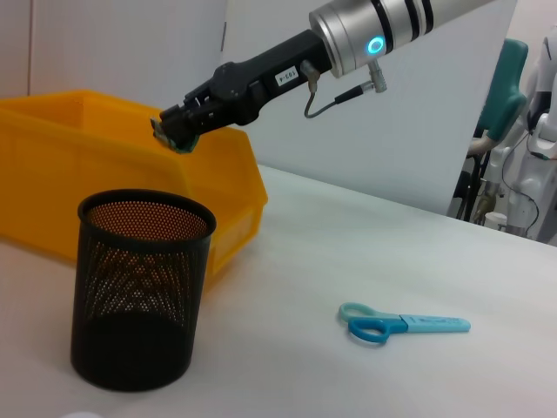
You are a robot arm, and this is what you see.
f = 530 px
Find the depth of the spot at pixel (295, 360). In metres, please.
0.387 metres

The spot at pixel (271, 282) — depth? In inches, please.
19.3 inches

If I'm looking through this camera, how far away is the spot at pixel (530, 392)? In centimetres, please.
40.5 centimetres

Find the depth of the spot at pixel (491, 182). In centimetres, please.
223.4 centimetres

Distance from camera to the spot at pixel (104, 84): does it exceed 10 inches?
Yep

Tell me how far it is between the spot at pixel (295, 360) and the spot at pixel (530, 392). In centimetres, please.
18.2 centimetres

